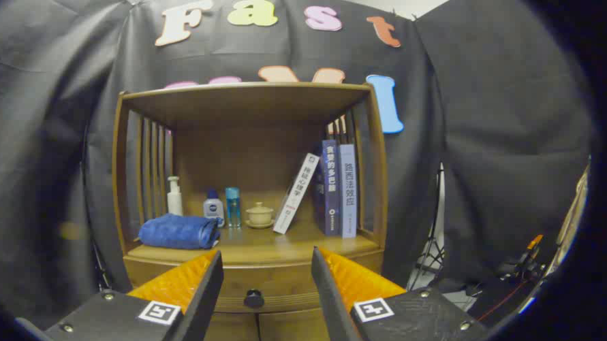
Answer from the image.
Of the tripod at [431, 253] and the folded blue towel at [179, 231], the more distant from the viewpoint is the tripod.
Comparing the countertop at [264, 238] and the wooden cabinet at [251, 117], the more distant object is the wooden cabinet.
The camera is separated from the white pump bottle at [174, 196] by 56.9 centimeters.
From the camera, the surface at [159, 200] is more distant than the dark round knob at [254, 299] by 21.7 centimeters.
